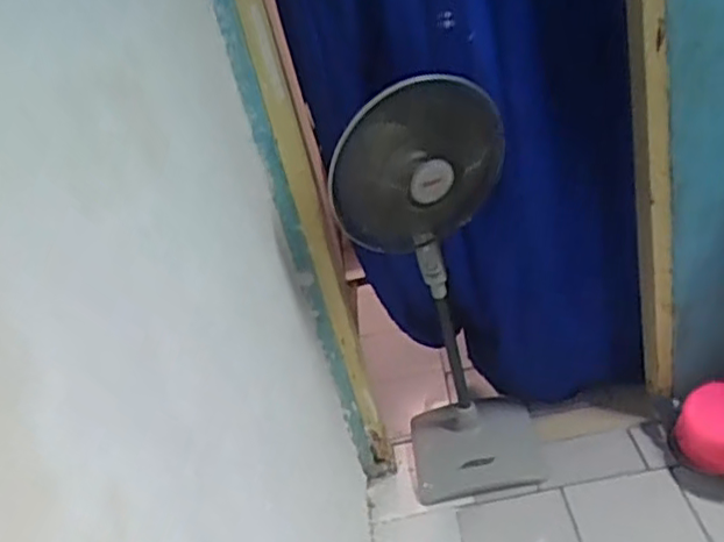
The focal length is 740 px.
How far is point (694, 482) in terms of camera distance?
1853 mm

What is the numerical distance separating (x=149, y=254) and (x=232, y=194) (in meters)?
0.40

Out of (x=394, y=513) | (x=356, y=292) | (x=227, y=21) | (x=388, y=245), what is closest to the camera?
(x=227, y=21)

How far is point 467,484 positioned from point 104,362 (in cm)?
103.6

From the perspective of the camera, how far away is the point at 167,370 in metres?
1.95

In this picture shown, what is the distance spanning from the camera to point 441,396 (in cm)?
229.5

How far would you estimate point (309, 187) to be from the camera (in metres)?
1.82

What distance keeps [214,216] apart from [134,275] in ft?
1.20

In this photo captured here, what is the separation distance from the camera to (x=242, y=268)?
5.583ft

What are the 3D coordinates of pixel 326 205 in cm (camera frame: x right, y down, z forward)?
(-8.9, -16.4, 184.4)

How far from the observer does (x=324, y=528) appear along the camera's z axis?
1780 mm

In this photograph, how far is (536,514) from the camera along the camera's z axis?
1.82 meters

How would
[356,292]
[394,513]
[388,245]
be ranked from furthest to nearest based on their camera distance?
1. [356,292]
2. [394,513]
3. [388,245]

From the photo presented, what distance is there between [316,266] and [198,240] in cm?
28.7

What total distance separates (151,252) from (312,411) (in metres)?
0.57

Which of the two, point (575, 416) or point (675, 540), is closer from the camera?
point (675, 540)

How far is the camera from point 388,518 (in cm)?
187.6

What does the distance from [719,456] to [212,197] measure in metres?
1.42

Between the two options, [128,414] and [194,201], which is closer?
[194,201]

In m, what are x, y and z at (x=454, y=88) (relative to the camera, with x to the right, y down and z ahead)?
(0.164, -0.324, 1.313)

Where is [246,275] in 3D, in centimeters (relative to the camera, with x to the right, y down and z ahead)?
(-26.7, 0.9, 170.2)

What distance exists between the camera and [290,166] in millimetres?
1795

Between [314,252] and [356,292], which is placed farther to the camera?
[356,292]
